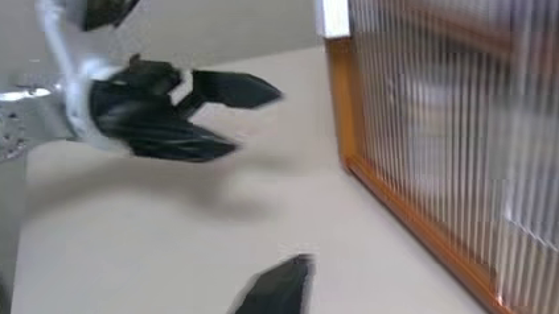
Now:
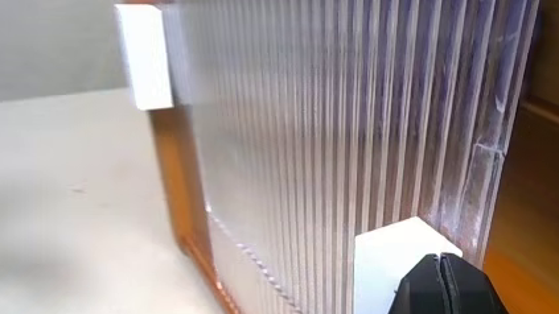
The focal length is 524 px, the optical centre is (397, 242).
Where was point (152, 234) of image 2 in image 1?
[319, 161]
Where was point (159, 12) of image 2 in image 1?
out of view
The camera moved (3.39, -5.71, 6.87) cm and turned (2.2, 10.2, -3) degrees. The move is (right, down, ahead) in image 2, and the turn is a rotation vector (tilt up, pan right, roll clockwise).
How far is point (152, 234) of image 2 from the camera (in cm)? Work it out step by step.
Same point in image 1: (319, 161)
Lens distortion: small
With the camera's turn undone = (319, 161) rotated by (-2.2, -10.2, 3) degrees = (225, 172)
Parallax in x = 225 - 152 = 73 px
Pixels from centre = 225 - 397 = -172 px
Depth = (focal length · move right - pixels from centre · move ahead) / parallax = (524 · 3.39 - (-172) · 6.87) / 73 = (1776.36 - (-1181.64)) / 73 = 2958 / 73 = 40.5 cm
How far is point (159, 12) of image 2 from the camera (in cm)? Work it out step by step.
Same point in image 1: out of view, so can't triangulate
Depth by eye ≈ 25.9 cm
